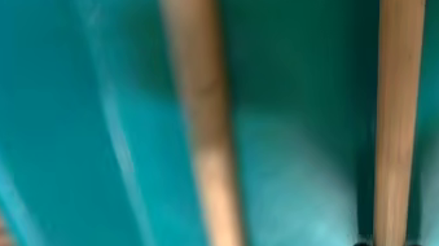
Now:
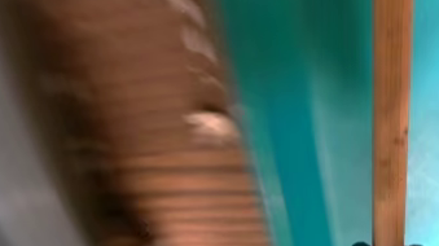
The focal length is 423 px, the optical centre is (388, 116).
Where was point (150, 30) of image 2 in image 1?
out of view
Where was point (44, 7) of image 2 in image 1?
out of view
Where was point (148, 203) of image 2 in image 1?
out of view
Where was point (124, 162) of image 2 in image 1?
out of view
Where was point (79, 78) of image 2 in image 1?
out of view
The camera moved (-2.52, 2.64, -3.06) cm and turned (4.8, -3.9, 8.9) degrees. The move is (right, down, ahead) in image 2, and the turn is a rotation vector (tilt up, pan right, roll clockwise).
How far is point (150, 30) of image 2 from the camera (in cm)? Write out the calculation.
Same point in image 1: out of view, so can't triangulate
Estimated depth ≈ 11.0 cm
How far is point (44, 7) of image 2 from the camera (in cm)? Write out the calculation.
Same point in image 1: out of view, so can't triangulate
Estimated depth ≈ 10.8 cm
